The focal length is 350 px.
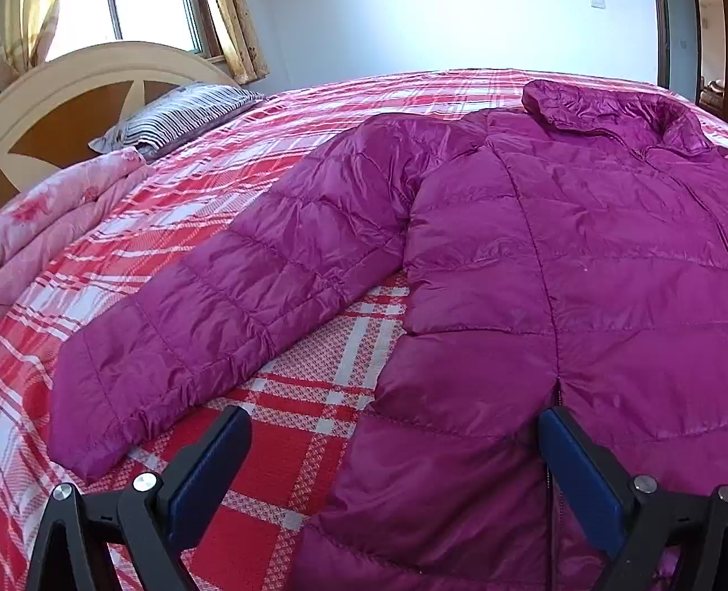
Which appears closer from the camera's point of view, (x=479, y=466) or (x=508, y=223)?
(x=479, y=466)

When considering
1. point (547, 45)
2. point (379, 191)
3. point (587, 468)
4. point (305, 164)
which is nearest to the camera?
point (587, 468)

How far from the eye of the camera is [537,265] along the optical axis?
0.474 feet

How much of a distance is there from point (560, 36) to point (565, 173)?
2.10 meters

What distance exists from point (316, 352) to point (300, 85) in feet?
7.79

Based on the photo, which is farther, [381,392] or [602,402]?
[381,392]

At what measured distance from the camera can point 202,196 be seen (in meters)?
0.39

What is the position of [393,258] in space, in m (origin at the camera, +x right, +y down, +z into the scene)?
(0.016, -0.021, 0.193)

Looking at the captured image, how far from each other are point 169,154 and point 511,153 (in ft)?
2.84

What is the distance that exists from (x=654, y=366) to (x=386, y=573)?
113mm

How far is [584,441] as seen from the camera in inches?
2.85

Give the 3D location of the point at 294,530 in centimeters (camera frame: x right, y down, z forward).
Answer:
(-2.6, 8.1, 9.9)

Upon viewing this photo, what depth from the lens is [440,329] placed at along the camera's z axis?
0.439ft

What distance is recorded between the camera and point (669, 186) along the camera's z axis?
17.2cm

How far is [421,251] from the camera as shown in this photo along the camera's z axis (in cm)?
17.7

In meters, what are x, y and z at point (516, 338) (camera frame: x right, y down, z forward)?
(0.057, 0.016, 0.119)

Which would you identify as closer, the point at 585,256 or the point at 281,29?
the point at 585,256

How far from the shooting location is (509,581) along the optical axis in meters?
0.06

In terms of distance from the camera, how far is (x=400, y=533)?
0.08 m

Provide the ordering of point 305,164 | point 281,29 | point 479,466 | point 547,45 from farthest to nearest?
1. point 281,29
2. point 547,45
3. point 305,164
4. point 479,466

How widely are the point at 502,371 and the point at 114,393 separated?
0.18 m

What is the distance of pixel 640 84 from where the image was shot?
69.7cm
